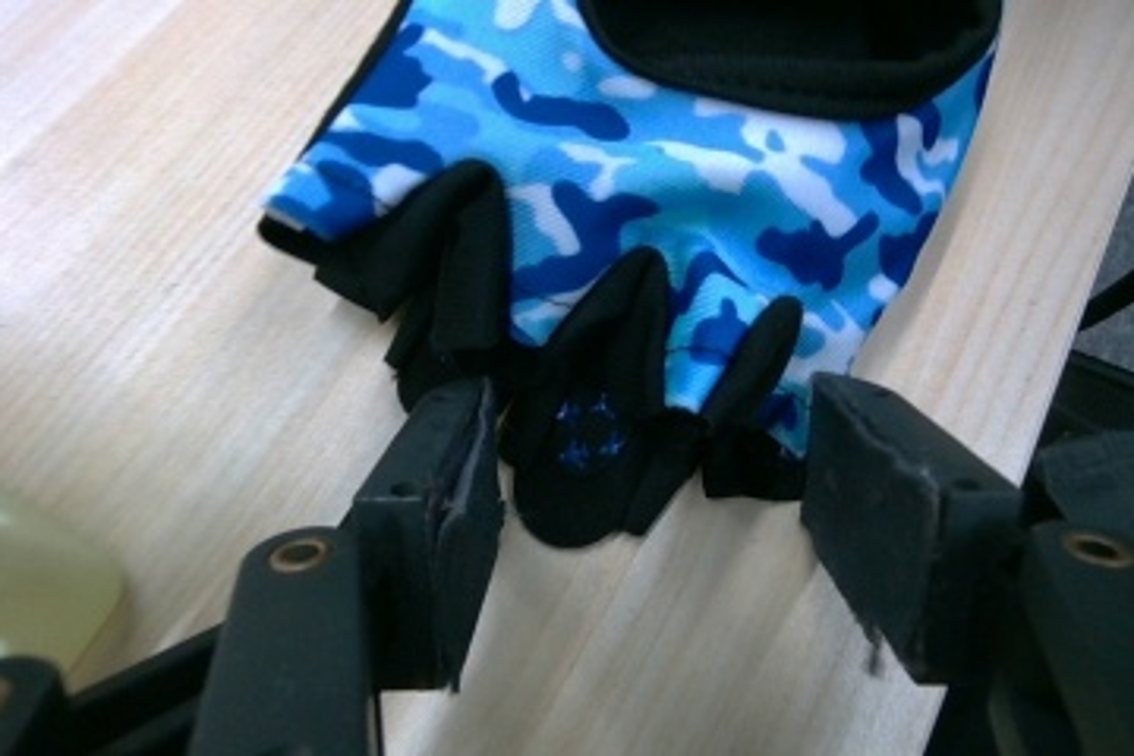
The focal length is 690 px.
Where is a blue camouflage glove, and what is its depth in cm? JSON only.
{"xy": [559, 133], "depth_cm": 9.1}
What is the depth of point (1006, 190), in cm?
13.1
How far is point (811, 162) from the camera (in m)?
0.095
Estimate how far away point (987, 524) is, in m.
0.063
